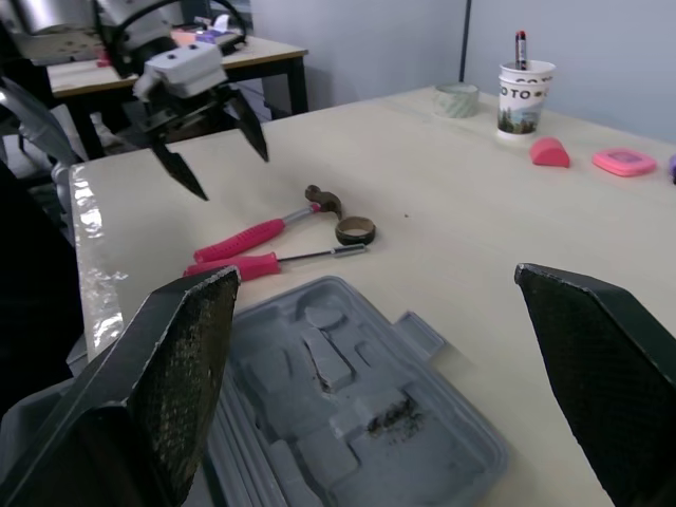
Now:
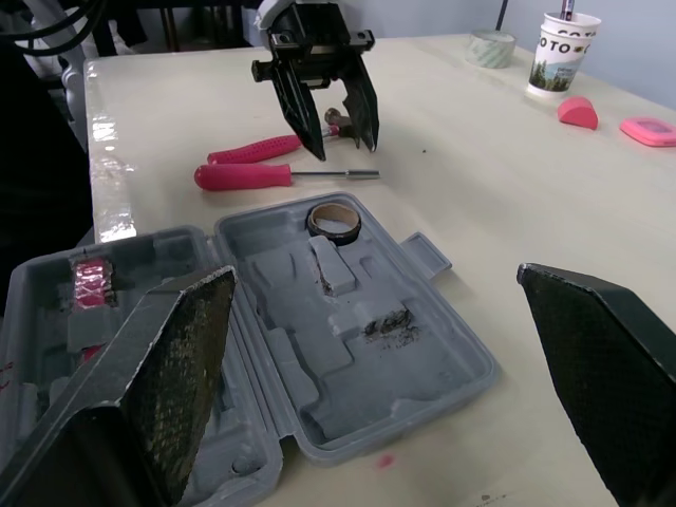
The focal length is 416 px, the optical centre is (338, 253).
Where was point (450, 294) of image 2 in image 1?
[450, 368]
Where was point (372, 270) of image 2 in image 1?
[368, 356]
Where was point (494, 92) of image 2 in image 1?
[466, 142]
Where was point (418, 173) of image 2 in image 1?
[402, 241]
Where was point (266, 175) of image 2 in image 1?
[253, 268]
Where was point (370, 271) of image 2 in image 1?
[366, 358]
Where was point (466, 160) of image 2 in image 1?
[447, 219]
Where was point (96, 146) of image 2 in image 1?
[85, 256]
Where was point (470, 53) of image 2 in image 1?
[438, 106]
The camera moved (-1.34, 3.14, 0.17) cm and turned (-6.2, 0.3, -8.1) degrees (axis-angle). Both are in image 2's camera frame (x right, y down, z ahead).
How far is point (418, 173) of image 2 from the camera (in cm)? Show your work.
Same point in image 1: (402, 241)
Lens distortion: small
Corrected for the turn = (402, 241) rotated by (6.2, -0.3, 8.1) degrees = (405, 205)
Disparity in y = 205 - 173 = 32 px
Pixels from centre = 205 - 253 = -48 px
Depth = (focal length * move down - pixels from centre * move ahead) / disparity = (416 * 3.14 - (-48) * 0.17) / 32 = (1306.24 - (-8.16)) / 32 = 1314.4 / 32 = 41.1 cm
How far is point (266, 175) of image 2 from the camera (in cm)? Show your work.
Same point in image 1: (253, 268)
Lens distortion: small
Corrected for the turn = (253, 268) rotated by (6.2, -0.3, 8.1) degrees = (252, 211)
Disparity in y = 211 - 175 = 36 px
Pixels from centre = 211 - 253 = -42 px
Depth = (focal length * move down - pixels from centre * move ahead) / disparity = (416 * 3.14 - (-42) * 0.17) / 36 = (1306.24 - (-7.14)) / 36 = 1313.38 / 36 = 36.5 cm
